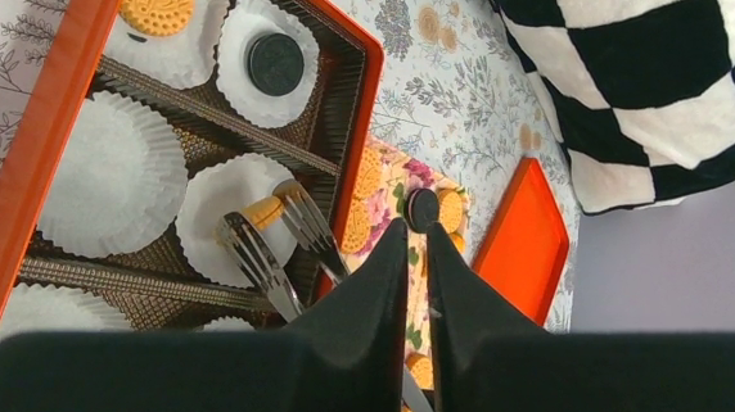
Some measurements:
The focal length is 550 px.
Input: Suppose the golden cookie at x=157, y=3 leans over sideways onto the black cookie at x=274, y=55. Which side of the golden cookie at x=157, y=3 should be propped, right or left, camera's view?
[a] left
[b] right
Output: b
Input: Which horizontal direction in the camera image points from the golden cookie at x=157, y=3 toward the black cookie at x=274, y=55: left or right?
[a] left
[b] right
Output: b
